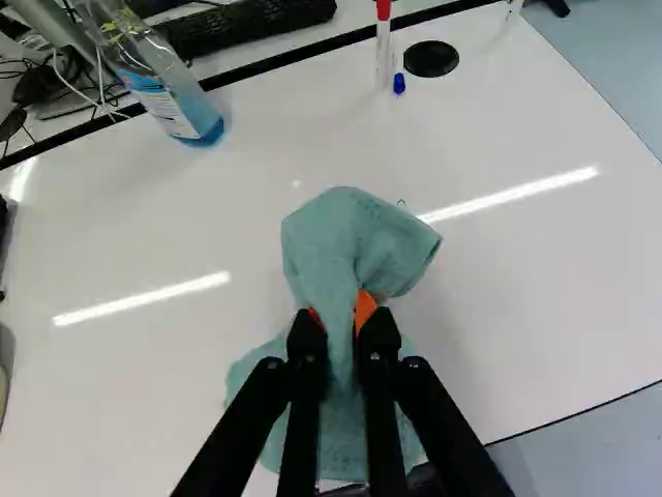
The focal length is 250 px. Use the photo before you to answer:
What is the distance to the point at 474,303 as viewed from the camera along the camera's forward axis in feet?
0.872

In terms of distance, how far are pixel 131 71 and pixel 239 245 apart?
0.241 metres

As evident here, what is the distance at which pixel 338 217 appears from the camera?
147 mm

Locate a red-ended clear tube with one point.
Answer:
[384, 52]

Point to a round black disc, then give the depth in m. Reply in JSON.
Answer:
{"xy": [430, 58], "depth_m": 0.395}

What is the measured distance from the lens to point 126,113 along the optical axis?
44.1cm

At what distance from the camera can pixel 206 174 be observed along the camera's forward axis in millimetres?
372

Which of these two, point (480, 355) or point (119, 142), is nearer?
point (480, 355)

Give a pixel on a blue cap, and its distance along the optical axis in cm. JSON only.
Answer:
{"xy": [398, 84], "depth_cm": 37.1}

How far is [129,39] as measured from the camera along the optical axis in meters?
0.268

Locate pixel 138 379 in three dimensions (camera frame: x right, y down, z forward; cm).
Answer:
(-23.3, 14.2, 28.1)

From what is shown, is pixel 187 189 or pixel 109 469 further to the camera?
pixel 187 189

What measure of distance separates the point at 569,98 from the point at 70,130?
2.731 ft

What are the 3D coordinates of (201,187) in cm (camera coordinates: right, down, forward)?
(-20.5, -10.2, 36.4)

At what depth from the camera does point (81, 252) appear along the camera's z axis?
1.149ft

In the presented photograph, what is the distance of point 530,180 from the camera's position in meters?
0.306

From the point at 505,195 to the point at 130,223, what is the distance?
1.684ft

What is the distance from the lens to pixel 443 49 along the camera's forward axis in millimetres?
399

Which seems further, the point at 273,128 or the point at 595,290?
the point at 273,128

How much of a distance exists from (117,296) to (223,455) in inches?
13.54
